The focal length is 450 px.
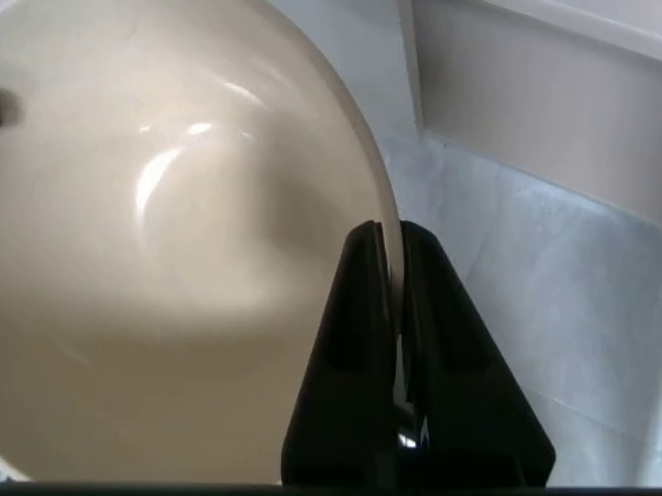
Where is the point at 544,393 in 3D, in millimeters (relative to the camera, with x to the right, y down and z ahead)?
(288, 196, 587)

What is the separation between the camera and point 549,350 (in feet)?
1.86

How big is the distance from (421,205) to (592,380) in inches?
12.48

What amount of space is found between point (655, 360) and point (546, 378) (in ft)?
0.42

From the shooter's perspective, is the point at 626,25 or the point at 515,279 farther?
the point at 515,279

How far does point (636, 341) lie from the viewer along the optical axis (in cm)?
52.4

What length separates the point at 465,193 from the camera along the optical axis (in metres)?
0.62

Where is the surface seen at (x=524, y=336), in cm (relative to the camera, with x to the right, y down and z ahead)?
(26.0, 11.9, 58.5)

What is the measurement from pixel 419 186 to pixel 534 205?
0.513 feet

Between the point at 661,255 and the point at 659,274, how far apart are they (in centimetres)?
2.4

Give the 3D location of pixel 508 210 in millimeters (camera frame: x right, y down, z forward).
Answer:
(240, -51, 592)

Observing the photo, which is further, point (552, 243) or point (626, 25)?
point (552, 243)

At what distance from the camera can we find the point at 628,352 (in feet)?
1.73

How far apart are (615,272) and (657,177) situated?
0.14 metres

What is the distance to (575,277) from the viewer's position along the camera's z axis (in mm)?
551

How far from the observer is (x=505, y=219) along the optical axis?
59.6cm

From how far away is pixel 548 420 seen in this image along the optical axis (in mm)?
590

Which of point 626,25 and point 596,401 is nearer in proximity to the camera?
point 626,25

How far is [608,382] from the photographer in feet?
1.77

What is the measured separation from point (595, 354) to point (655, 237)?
16.3 cm

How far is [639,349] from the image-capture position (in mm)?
523
